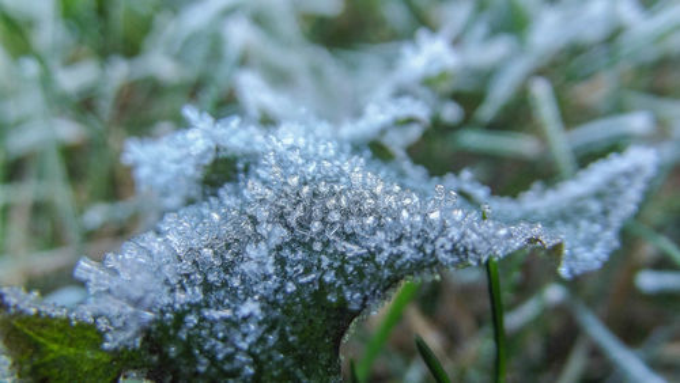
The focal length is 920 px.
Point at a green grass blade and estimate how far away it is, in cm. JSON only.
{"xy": [552, 125], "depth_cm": 9.7}
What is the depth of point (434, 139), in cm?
10.1
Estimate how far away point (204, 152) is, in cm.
6.9
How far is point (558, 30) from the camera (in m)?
0.103
